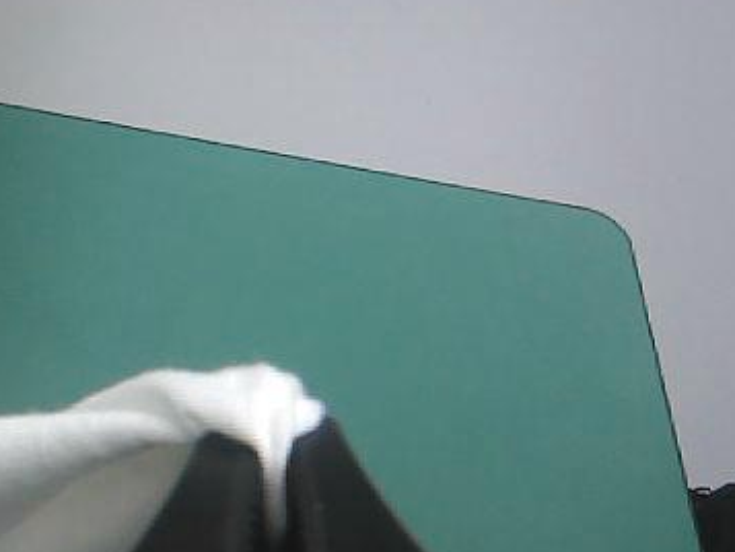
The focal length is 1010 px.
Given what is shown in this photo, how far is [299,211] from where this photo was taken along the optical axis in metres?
0.726

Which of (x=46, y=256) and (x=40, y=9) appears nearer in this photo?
(x=46, y=256)

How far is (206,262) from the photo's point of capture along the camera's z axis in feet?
2.212

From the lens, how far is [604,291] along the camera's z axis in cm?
76.4

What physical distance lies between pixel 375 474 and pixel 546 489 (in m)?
0.108

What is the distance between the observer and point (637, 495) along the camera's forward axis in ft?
2.173

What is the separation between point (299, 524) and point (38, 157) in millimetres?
641

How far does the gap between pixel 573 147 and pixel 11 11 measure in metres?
1.083

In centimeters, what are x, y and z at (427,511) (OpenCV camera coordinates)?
(3.4, 13.7, 61.2)

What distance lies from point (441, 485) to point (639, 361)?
0.619ft

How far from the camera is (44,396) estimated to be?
22.92 inches

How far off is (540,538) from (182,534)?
56.1cm

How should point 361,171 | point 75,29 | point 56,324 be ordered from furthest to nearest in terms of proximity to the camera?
1. point 75,29
2. point 361,171
3. point 56,324

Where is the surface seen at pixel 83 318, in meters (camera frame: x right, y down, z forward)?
(-0.176, 0.027, 0.621)

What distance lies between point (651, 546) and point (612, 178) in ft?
4.412

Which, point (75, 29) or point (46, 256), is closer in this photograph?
point (46, 256)

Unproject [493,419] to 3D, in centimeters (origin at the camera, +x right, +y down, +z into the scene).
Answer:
(7.8, 9.0, 66.5)

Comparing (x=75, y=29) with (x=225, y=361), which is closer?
(x=225, y=361)

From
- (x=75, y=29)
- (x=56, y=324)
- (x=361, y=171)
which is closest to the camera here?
(x=56, y=324)

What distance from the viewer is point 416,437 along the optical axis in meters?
0.640

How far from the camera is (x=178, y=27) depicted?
1907 mm

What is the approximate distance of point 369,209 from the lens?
2.452 ft

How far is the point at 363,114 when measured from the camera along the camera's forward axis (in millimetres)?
1890
